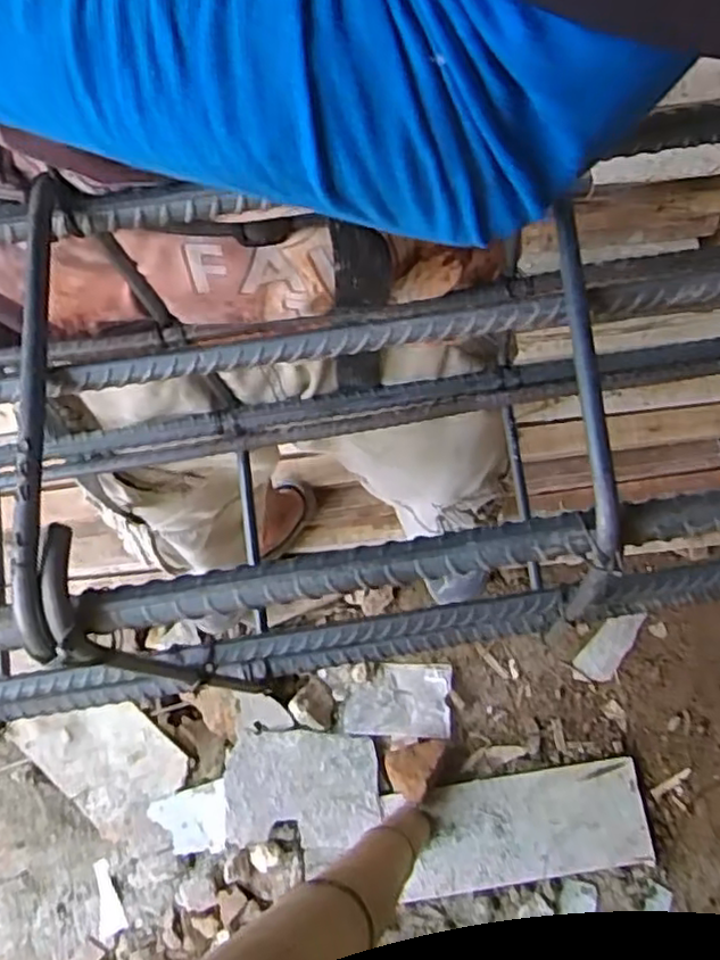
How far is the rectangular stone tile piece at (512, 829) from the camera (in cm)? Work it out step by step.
Opposite edges: (401, 894), (655, 852)
Real span ≈ 39.6 cm
Span in the image = √((655 - 401)² + (894 - 852)²) = 257 px
Focal length ≈ 740 px
Depth = focal length × real span / span in the image = 740 × 39.6 / 257 = 114.0 cm
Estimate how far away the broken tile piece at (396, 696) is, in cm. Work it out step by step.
Opposite edges: (342, 703), (452, 703)
Real span ≈ 18.2 cm
Span in the image = 452 - 342 = 110 px
Depth = focal length × real span / span in the image = 740 × 18.2 / 110 = 122.4 cm
